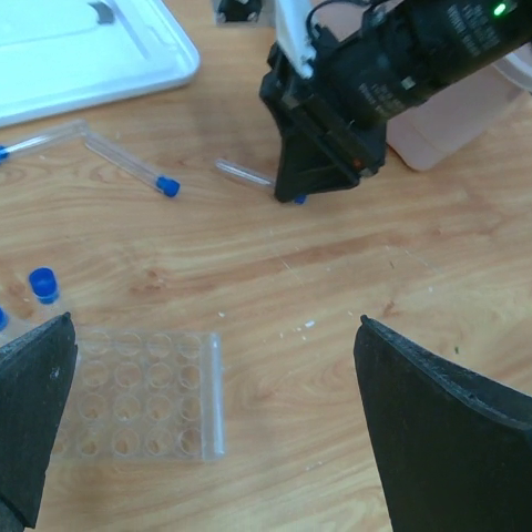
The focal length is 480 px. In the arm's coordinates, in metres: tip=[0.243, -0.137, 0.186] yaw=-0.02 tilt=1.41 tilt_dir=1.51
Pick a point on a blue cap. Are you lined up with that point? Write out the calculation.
Blue cap: pixel (43, 283)
Going straight down, the gripper lands at: (142, 432)
Gap right in the picture ≈ -0.065 m
Gap up in the picture ≈ 0.053 m
Picture right, in the arm's axes = (cos(yaw), sin(yaw)) = (cos(-0.02), sin(-0.02)) = (1.000, -0.020)
Picture up, in the arm's axes = (-sin(yaw), cos(yaw)) = (0.020, 1.000)
Move = gap right × picture right + gap up × picture up = -0.065 × (1.000, -0.020) + 0.053 × (0.020, 1.000) = (-0.064, 0.054) m
Goal = tip + move = (0.243, -0.137) + (-0.064, 0.054) = (0.179, -0.083) m
Distance to move = √((-0.064)² + 0.054²) = 0.084 m
Lined up (within 0.02 m)? 0.084 ≥ 0.02, so no
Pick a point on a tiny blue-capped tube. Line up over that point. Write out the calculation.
Tiny blue-capped tube: pixel (65, 132)
Going straight down, the gripper lands at: (142, 432)
Gap right in the picture ≈ -0.083 m
Gap up in the picture ≈ 0.225 m
Picture right, in the arm's axes = (cos(yaw), sin(yaw)) = (cos(-0.02), sin(-0.02)) = (1.000, -0.020)
Picture up, in the arm's axes = (-sin(yaw), cos(yaw)) = (0.020, 1.000)
Move = gap right × picture right + gap up × picture up = -0.083 × (1.000, -0.020) + 0.225 × (0.020, 1.000) = (-0.079, 0.227) m
Goal = tip + move = (0.243, -0.137) + (-0.079, 0.227) = (0.164, 0.090) m
Distance to move = √((-0.079)² + 0.227²) = 0.240 m
Lined up already (within 0.02 m)? 0.240 ≥ 0.02, so no
